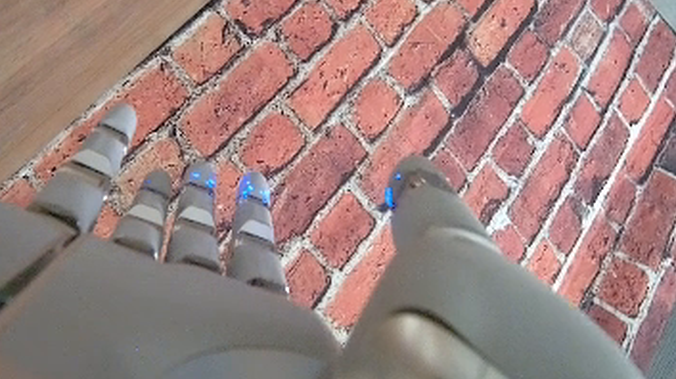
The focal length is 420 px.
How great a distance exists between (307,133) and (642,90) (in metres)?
0.682

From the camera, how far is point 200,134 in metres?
0.487

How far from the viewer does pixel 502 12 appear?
770 mm

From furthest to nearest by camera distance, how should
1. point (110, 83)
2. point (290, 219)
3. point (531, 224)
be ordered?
point (531, 224) → point (290, 219) → point (110, 83)

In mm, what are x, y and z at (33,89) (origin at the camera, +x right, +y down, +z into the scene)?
(-246, -75, 298)

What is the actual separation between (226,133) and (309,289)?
0.203m

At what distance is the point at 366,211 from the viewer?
0.583 m

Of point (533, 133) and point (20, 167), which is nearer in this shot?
point (20, 167)

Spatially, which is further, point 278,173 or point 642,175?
point 642,175

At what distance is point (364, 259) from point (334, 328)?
8.9cm

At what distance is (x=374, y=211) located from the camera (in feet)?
1.936

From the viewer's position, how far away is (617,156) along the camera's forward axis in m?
0.848

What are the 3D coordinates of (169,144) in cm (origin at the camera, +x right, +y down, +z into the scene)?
(-19.7, -4.8, 46.7)

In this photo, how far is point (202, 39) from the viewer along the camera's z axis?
0.506 metres

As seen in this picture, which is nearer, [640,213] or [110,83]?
[110,83]

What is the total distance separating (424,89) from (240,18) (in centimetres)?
28.6

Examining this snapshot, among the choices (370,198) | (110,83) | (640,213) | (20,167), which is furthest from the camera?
(640,213)

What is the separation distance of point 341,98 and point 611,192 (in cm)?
50.9

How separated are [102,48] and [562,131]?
2.346 ft

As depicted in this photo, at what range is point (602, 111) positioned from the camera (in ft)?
2.776

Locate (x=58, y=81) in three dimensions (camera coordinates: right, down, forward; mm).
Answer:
(-241, -86, 322)

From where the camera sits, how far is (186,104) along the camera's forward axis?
484 mm

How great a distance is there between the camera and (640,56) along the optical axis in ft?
3.045
